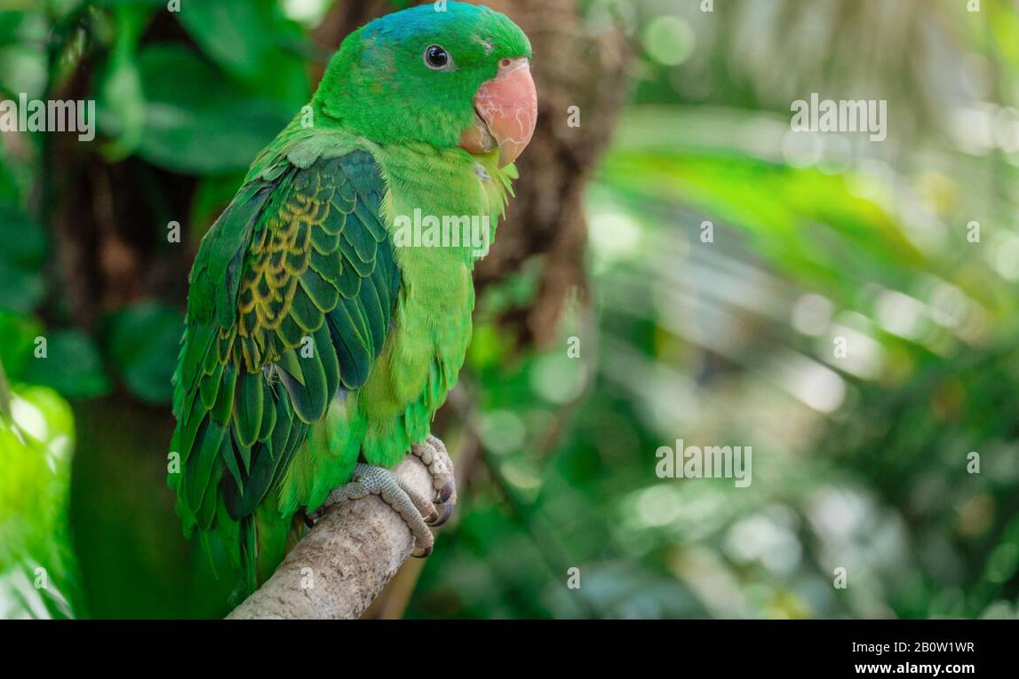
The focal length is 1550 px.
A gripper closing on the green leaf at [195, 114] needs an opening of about 5.7 cm.
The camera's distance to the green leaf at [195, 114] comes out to 81.0 cm.
